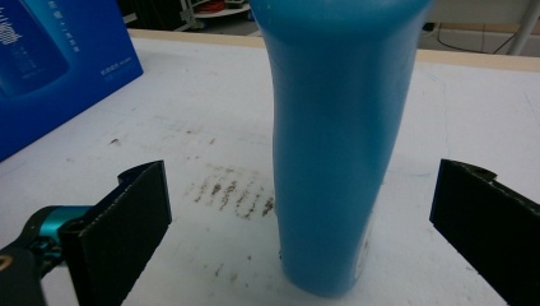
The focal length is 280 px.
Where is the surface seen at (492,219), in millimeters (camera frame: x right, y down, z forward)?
(59, 18, 73)

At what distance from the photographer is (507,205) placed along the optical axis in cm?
6.8

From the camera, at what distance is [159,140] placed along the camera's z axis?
0.269 meters

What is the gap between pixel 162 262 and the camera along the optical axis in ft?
0.574

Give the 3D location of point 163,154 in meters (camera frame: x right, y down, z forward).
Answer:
(-0.097, 0.002, 0.253)

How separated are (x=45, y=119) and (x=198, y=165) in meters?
0.190

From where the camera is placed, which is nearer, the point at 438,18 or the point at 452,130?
the point at 452,130

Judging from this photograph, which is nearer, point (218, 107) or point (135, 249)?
point (135, 249)

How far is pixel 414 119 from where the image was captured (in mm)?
258

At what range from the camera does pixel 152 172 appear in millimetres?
89

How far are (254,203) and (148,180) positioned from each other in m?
0.123

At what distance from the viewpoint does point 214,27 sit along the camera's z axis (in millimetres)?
2300

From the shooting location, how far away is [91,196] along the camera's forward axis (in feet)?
0.728

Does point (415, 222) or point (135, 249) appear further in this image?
point (415, 222)

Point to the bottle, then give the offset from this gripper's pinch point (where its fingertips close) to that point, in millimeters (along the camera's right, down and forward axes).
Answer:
[334,139], offset (10, -10, -30)

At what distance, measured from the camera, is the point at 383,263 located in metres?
0.162

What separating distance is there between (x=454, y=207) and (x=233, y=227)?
13.6 centimetres

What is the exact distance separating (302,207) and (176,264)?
0.363 ft
